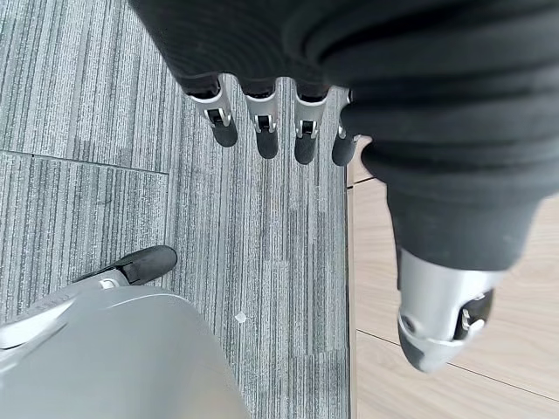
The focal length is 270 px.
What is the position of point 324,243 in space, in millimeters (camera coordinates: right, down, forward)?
(108, 56, 770)

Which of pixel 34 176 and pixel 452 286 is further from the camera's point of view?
pixel 34 176

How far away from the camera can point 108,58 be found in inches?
22.57

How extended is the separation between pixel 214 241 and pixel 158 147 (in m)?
0.24

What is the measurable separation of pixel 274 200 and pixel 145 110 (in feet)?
1.15

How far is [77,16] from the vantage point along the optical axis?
1.824ft

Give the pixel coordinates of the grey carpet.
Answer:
[244, 261]

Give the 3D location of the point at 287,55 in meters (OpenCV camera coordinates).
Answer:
(0.000, -0.040, 0.066)

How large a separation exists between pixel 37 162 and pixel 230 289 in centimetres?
44.5

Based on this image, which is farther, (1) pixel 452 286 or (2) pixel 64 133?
(2) pixel 64 133

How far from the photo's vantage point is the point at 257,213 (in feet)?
2.25

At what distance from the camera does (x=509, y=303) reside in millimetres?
446

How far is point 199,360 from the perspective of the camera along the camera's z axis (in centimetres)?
18.6

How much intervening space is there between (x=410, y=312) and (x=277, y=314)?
0.64 meters

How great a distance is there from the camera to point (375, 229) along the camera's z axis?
728 mm

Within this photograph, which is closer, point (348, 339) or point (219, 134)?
point (219, 134)

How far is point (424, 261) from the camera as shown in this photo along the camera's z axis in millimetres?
67

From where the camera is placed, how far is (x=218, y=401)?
15.5cm
